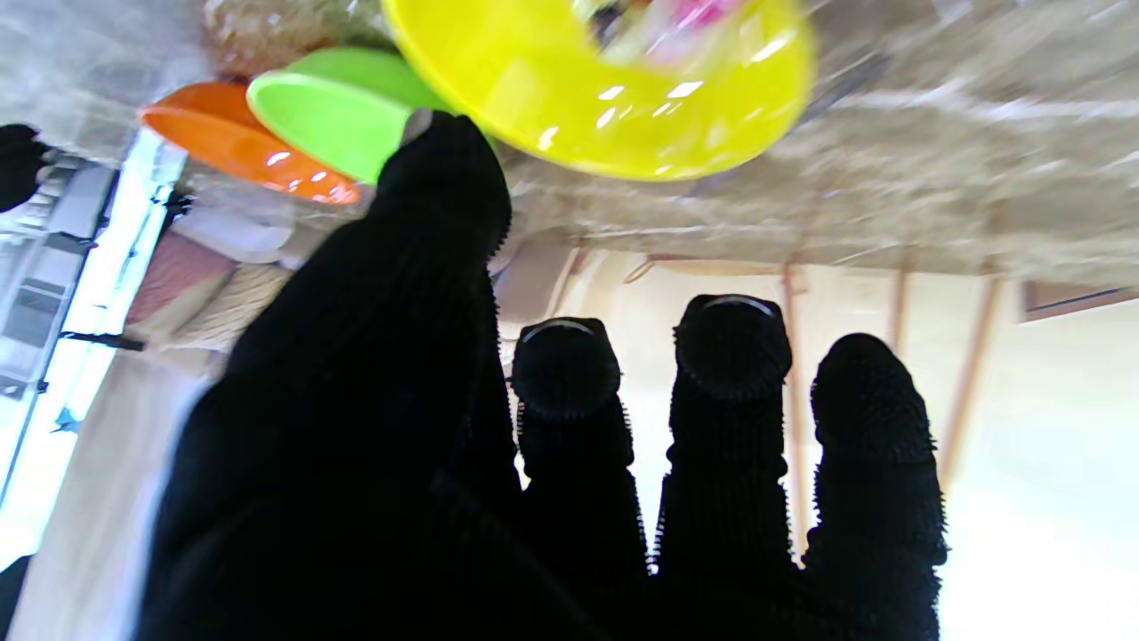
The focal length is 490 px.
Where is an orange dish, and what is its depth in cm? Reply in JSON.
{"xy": [267, 158], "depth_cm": 41.3}
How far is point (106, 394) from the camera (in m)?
0.846
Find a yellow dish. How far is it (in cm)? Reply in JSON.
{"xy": [634, 121], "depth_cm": 22.4}
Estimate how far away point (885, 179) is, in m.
0.298
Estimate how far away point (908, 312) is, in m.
0.463
